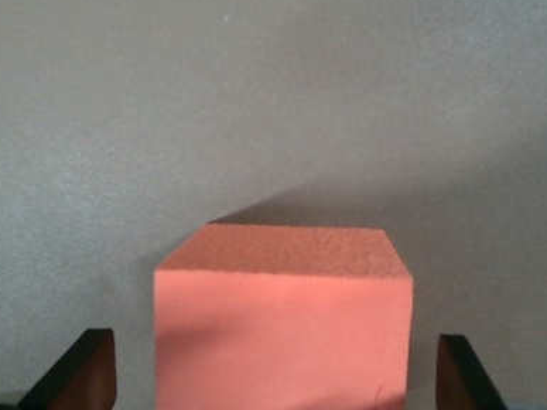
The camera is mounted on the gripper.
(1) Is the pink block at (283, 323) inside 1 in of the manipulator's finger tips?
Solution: no
